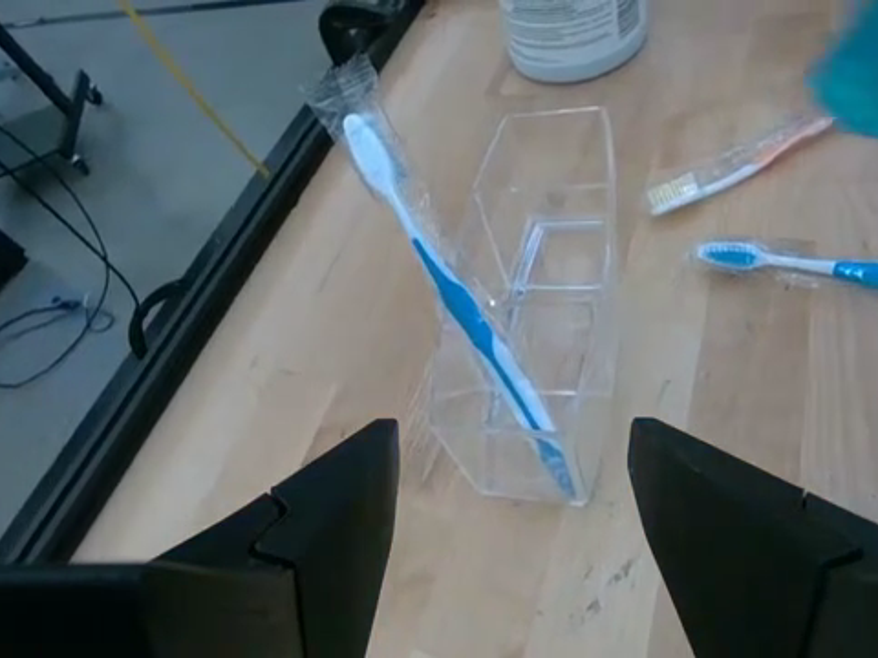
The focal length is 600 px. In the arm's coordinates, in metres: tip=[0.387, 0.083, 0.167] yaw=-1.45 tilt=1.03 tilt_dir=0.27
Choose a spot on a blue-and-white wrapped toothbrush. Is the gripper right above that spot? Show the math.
Blue-and-white wrapped toothbrush: at (452, 302)
Spot straight below the gripper: (584, 630)
Gap right in the image ≈ -0.032 m
Gap up in the image ≈ 0.106 m
Image right, in the arm's axes = (cos(yaw), sin(yaw)) = (cos(-1.45), sin(-1.45)) = (0.121, -0.993)
Image up, in the arm's axes = (-sin(yaw), cos(yaw)) = (0.993, 0.121)
Move = gap right × image right + gap up × image up = -0.032 × (0.121, -0.993) + 0.106 × (0.993, 0.121) = (0.101, 0.045) m
Goal = tip + move = (0.387, 0.083) + (0.101, 0.045) = (0.488, 0.128) m
Length of the move = √(0.101² + 0.045²) = 0.111 m
Lined up (within 0.02 m)? 0.111 ≥ 0.02, so no
